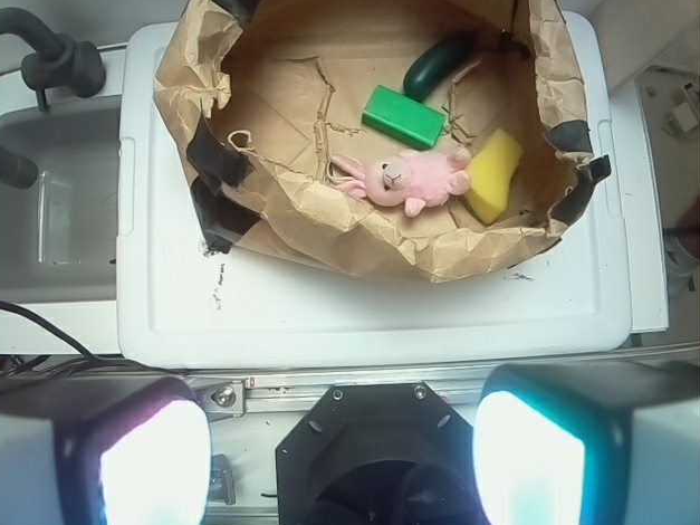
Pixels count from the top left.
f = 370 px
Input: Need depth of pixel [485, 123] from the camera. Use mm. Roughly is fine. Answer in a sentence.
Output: The image puts pixel [485, 123] at a depth of 307 millimetres.
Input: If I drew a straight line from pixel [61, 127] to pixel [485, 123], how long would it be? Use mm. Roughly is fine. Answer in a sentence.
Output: The actual distance between pixel [61, 127] and pixel [485, 123] is close to 363 millimetres.
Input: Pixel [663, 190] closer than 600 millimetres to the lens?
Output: yes
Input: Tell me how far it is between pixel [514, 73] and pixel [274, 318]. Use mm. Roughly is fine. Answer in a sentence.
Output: distance from pixel [514, 73] to pixel [274, 318] is roughly 281 millimetres
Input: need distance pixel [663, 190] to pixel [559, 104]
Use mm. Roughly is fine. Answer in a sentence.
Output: The distance of pixel [663, 190] from pixel [559, 104] is about 193 millimetres.
